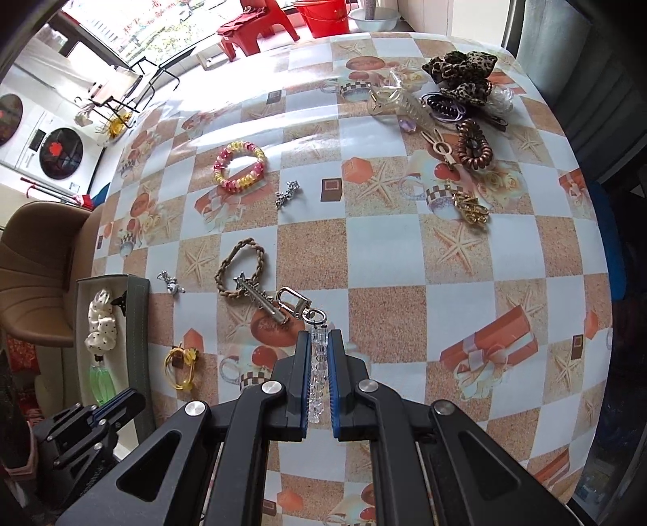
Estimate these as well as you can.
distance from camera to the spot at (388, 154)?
22.0 cm
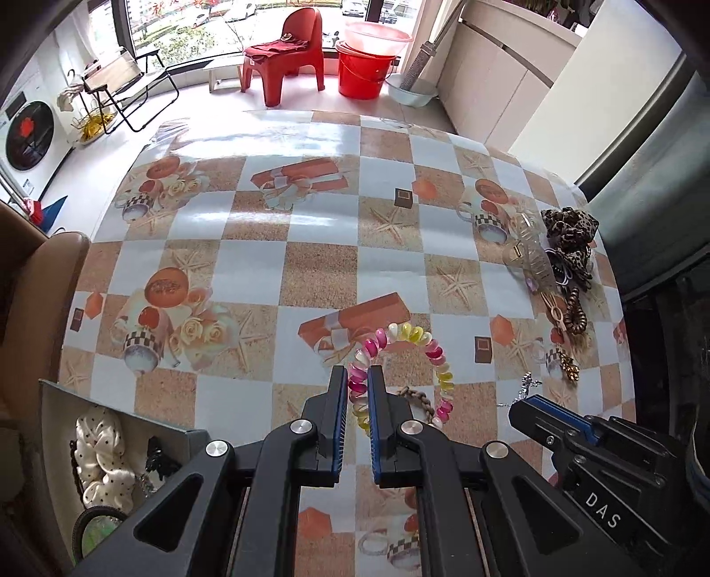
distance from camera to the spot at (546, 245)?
30.0 cm
